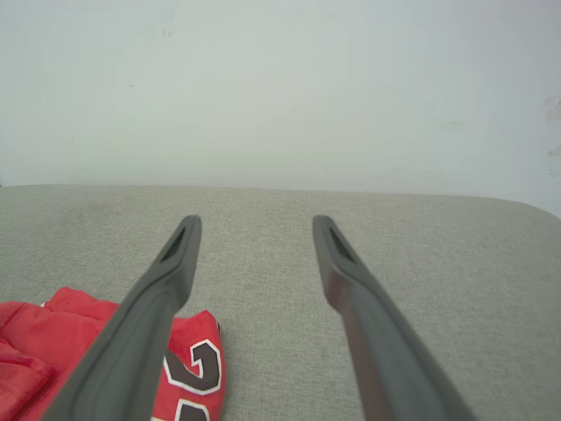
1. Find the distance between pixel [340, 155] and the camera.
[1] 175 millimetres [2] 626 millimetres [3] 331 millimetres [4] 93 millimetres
2
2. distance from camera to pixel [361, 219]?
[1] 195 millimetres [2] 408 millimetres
2
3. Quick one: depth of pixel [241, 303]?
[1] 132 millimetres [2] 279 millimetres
2
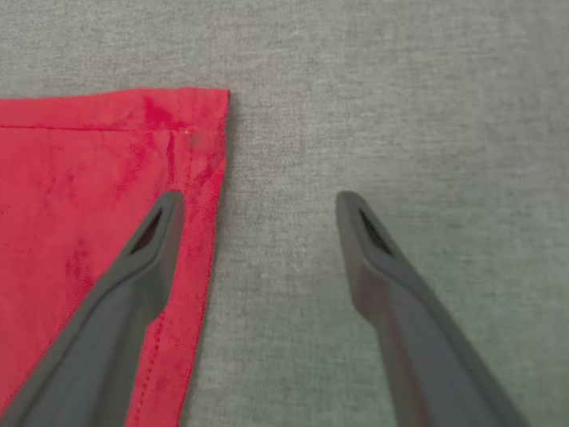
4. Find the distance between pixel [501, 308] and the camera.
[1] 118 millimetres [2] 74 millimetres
1
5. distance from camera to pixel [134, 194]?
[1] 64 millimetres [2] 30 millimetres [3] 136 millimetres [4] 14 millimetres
3
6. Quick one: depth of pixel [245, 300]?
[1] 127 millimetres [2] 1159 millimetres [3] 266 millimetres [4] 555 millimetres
1
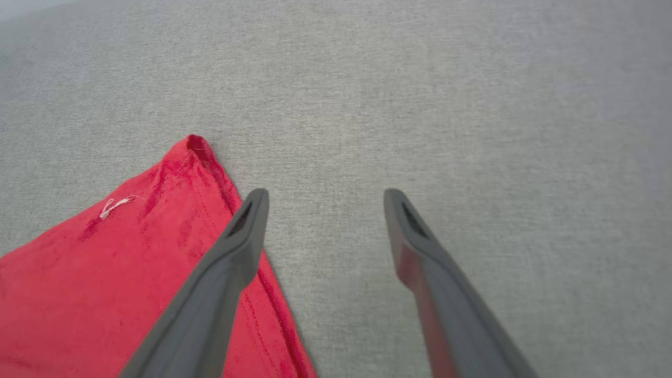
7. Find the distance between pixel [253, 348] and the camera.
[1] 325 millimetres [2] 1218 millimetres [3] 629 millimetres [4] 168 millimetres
4
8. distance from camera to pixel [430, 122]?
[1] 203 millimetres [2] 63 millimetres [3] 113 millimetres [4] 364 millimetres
1
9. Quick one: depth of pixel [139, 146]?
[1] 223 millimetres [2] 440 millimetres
1
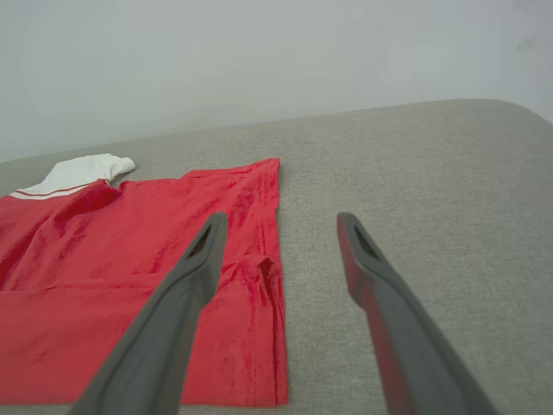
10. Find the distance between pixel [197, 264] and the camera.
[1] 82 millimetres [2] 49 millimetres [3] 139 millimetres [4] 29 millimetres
1
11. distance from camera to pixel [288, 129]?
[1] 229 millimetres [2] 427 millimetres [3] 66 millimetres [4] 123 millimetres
2
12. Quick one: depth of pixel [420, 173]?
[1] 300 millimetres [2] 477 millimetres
1
